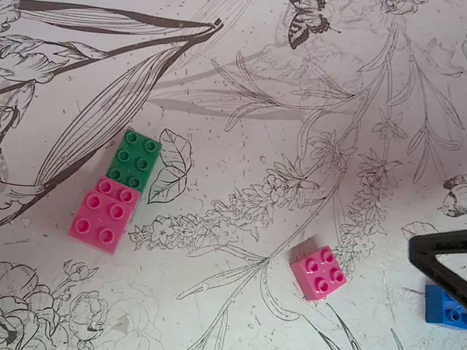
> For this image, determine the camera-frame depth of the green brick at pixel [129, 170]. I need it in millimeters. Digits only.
287
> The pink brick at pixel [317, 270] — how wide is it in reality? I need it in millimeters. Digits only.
36
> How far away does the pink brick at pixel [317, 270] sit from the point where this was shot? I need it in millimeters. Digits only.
291
